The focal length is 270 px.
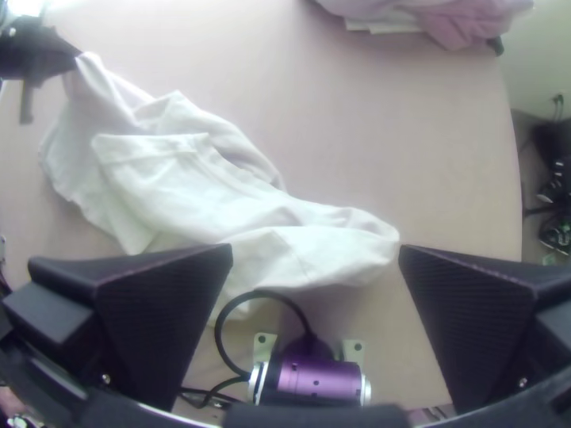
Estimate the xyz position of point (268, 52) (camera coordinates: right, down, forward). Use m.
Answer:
(-0.026, -0.199, 0.296)

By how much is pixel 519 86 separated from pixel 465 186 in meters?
1.07

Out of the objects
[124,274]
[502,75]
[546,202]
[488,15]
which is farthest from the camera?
[546,202]

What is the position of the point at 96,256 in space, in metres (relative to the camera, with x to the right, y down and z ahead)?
(-0.258, 0.065, 0.303)

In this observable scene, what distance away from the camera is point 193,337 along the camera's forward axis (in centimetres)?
8.3

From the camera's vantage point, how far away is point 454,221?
0.26m

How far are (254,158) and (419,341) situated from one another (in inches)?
10.54

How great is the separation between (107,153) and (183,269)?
0.804 feet

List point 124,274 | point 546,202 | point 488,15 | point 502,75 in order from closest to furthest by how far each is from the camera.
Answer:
point 124,274 → point 488,15 → point 502,75 → point 546,202

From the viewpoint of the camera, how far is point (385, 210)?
26.6cm

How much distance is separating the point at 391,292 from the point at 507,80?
3.734 feet

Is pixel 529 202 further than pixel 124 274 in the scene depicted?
Yes

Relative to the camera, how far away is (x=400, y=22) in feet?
0.86

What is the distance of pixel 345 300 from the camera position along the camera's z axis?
0.27 m

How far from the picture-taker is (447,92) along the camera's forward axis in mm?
266

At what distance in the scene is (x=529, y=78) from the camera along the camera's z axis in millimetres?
668

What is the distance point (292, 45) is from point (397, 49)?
136mm

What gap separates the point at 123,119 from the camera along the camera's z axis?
0.26m

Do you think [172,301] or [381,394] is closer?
[172,301]

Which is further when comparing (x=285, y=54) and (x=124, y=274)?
(x=285, y=54)

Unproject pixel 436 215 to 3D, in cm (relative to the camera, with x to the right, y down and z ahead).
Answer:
(16.0, 0.5, 25.9)

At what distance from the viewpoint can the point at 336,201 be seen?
0.27 meters

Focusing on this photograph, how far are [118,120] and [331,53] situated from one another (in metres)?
0.27
